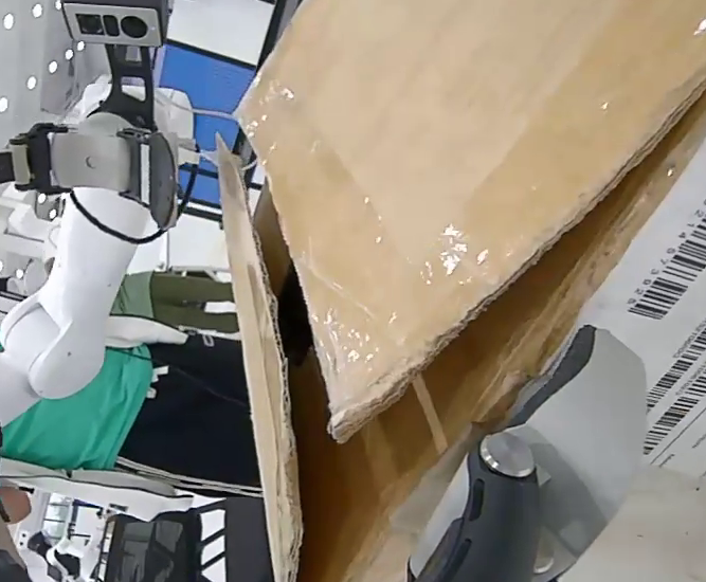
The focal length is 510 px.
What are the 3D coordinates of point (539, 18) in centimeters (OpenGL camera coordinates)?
(4.2, 6.3, -12.4)

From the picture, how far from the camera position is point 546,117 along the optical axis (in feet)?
0.362

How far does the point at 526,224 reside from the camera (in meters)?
0.103

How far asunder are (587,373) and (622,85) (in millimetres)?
52

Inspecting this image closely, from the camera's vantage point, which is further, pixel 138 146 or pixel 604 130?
pixel 138 146

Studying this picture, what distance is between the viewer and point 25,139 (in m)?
0.306

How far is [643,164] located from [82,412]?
96.6cm

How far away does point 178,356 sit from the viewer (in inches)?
39.95

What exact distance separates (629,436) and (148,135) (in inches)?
12.15

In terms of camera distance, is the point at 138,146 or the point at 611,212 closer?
the point at 611,212

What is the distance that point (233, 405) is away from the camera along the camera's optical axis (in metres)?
1.043

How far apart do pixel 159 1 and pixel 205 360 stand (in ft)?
2.731

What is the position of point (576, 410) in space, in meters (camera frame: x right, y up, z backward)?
(0.035, -0.019, -0.087)

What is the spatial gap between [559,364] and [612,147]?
0.128ft

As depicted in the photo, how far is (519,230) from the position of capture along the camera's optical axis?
4.13 inches

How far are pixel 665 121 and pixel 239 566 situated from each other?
4.326 feet

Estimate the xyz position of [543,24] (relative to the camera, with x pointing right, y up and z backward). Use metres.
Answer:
(0.043, 0.060, -0.122)

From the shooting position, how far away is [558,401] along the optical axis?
0.088m

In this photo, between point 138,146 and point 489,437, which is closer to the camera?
point 489,437

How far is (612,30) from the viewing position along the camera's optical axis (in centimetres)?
10.4

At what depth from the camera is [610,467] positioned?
0.272 feet
